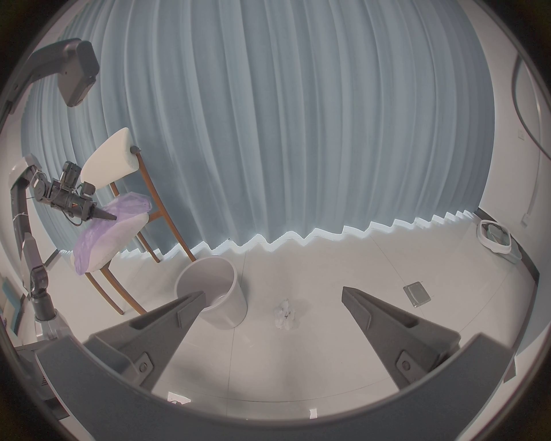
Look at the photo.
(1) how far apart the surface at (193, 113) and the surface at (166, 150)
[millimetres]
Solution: 263
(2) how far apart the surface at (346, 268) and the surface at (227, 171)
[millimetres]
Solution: 855
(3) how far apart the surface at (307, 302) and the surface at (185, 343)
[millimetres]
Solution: 593
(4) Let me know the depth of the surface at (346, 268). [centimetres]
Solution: 79.4
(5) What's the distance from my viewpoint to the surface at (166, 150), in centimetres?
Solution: 65.6
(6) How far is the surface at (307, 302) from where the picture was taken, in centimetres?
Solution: 64.6
